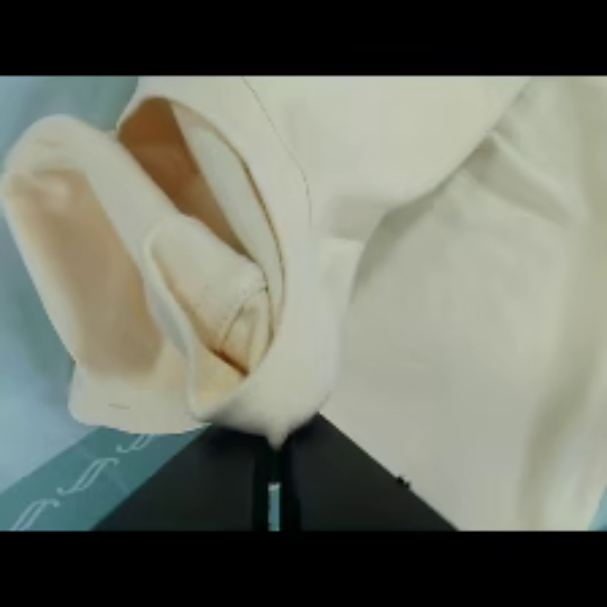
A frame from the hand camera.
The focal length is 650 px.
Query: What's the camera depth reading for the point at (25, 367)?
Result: It's 30.9 cm away.
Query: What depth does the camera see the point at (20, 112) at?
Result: About 28.8 cm from the camera.
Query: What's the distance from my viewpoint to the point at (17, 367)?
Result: That's 30.8 cm.
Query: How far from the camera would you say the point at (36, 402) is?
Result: Looks like 31.5 cm.
